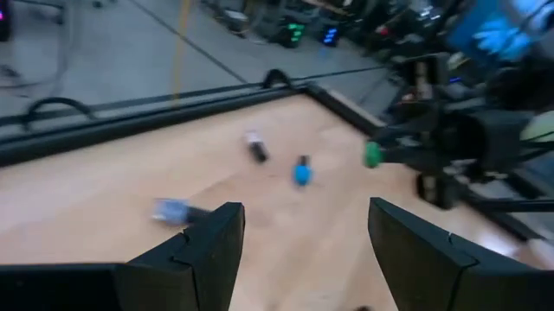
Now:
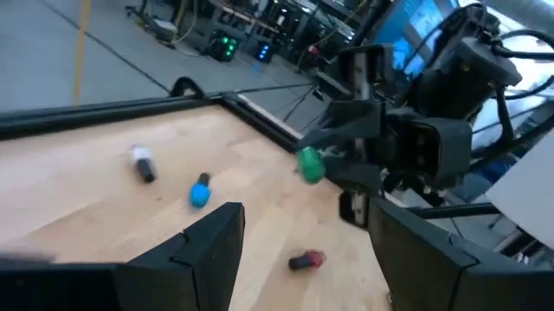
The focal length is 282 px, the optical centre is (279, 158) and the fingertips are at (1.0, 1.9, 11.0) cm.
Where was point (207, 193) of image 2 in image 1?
[306, 173]
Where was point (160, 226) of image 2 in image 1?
[277, 198]
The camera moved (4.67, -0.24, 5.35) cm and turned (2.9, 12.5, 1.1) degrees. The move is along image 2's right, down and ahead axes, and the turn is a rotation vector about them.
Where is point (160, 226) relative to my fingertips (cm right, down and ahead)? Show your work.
Same point in image 1: (277, 198)
Lens distortion: small
With the camera's turn undone = (277, 198) rotated by (-2.9, -12.5, -1.1) degrees = (215, 215)
Parallax in x = 215 - 160 = 55 px
Pixels from centre = 215 - 279 = -64 px
Depth = (focal length * move right - pixels from centre * move ahead) / parallax = (282 * 4.67 - (-64) * 5.35) / 55 = (1316.94 - (-342.4)) / 55 = 1659.34 / 55 = 30.2 cm
Right of the camera = (x - centre x) * depth / focal length = (160 - 279) * 30.2 / 282 = -12.7 cm
Down from the camera = (y - centre y) * depth / focal length = (226 - 158) * 30.2 / 282 = 7.3 cm
Offset = (right, down, depth) - fingertips = (-12.7, 7.3, 30.2) - (1.0, 1.9, 11.0) = (-13.7, 5.4, 19.2) cm
Would the fingertips close on that exact spot? no
